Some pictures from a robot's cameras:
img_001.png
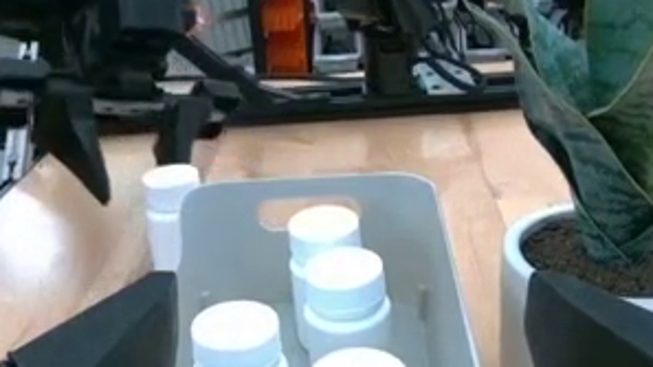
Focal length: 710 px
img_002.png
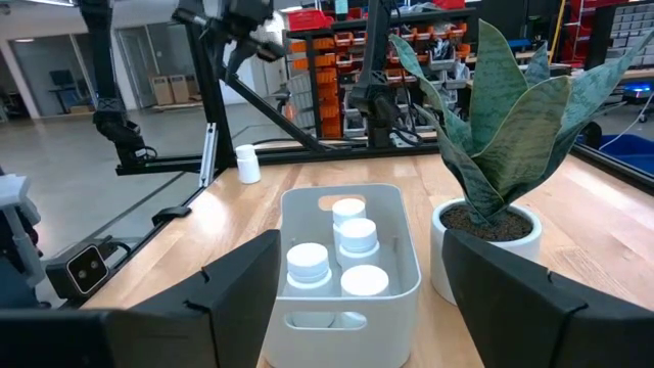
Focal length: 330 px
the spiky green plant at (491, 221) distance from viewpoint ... 30.0 cm.
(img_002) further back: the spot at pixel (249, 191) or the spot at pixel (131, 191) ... The spot at pixel (131, 191).
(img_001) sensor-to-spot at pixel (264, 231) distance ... 41.0 cm.
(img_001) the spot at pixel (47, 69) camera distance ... 45.2 cm.
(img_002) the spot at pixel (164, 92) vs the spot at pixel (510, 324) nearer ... The spot at pixel (510, 324).
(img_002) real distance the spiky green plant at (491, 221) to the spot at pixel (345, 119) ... 212.7 cm.
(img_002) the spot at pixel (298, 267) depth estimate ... 27.2 cm.
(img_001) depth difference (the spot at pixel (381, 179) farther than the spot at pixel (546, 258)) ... 6.0 cm.
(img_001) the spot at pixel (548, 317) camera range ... 10.1 cm.
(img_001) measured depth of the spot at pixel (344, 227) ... 35.0 cm.
